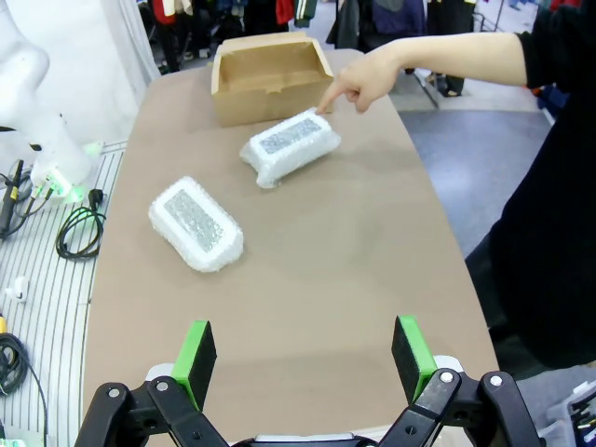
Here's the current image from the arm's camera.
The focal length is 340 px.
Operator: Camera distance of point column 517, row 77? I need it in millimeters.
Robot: 411 millimeters
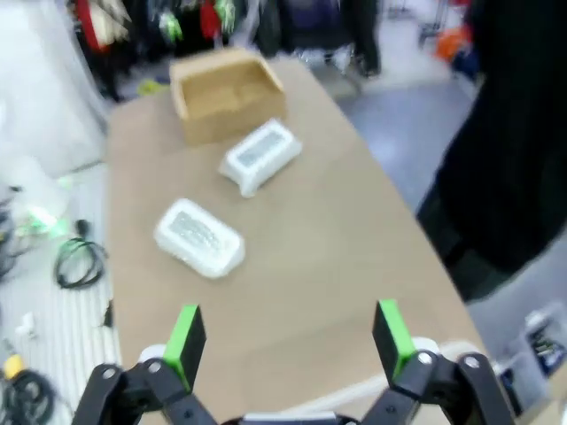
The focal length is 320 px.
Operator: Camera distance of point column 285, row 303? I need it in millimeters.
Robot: 523 millimeters
